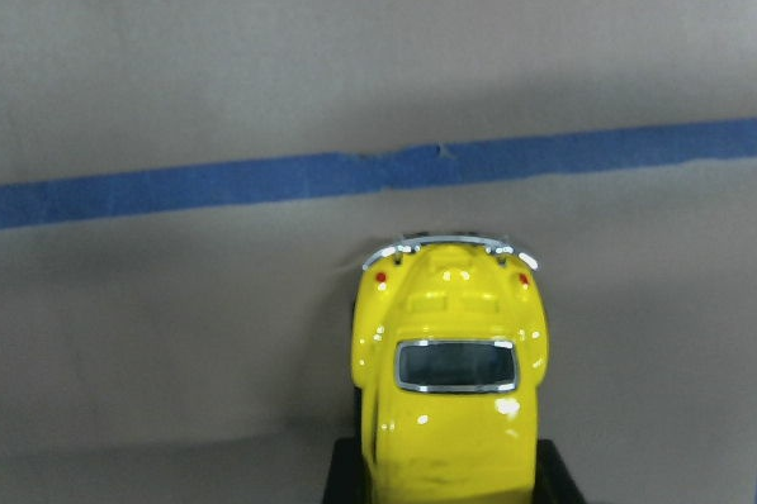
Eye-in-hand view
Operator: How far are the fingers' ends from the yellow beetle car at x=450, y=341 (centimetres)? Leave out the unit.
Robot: 4.8
